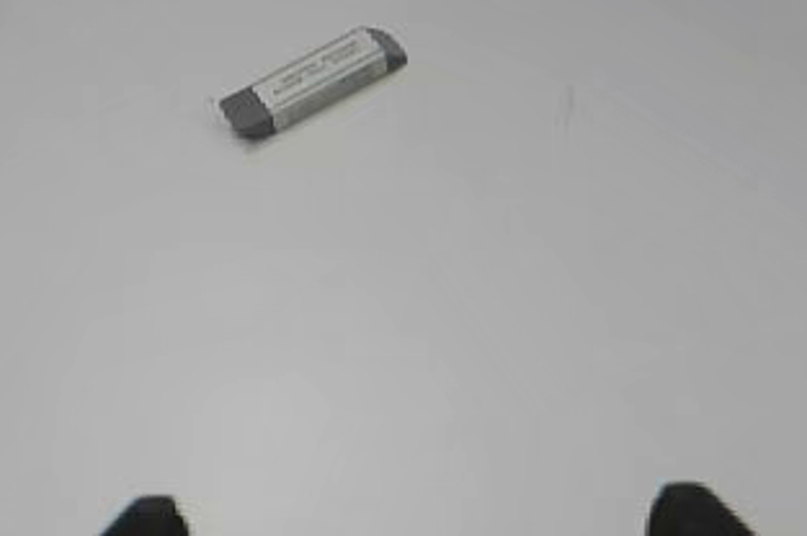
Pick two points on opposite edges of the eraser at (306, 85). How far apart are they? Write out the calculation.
Physical span ≈ 6.1 cm
Edges: (232, 125), (394, 40)
Span in pixels = √((394 - 232)² + (125 - 40)²) = 183 px
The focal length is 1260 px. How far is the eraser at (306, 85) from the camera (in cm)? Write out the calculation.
Distance from the camera = focal length × physical span / span in pixels = 1260 × 6.1 / 183 = 42.0 cm
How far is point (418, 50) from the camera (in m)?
0.428
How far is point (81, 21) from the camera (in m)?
0.440
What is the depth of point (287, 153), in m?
0.410
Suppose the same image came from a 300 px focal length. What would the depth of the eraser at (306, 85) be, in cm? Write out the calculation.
Distance from the camera = focal length × physical span / span in pixels = 300 × 6.1 / 183 = 10.0 cm
